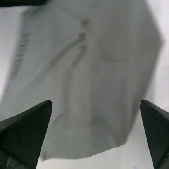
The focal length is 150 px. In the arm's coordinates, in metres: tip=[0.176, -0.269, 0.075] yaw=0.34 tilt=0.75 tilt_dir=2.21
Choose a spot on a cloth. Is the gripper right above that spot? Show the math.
Cloth: at (91, 60)
Where the gripper would land: (110, 88)
Offset right in the picture ≈ -0.029 m
Offset up in the picture ≈ 0.039 m
Picture right, in the arm's axes = (cos(yaw), sin(yaw)) = (cos(0.34), sin(0.34)) = (0.943, 0.333)
Picture up, in the arm's axes = (-sin(yaw), cos(yaw)) = (-0.333, 0.943)
Move = offset right × picture right + offset up × picture up = -0.029 × (0.943, 0.333) + 0.039 × (-0.333, 0.943) = (-0.040, 0.027) m
Target = tip + move = (0.176, -0.269) + (-0.040, 0.027) = (0.136, -0.242) m
Distance to move = √((-0.040)² + 0.027²) = 0.048 m
Lined up (within 0.02 m)? 0.048 ≥ 0.02, so no
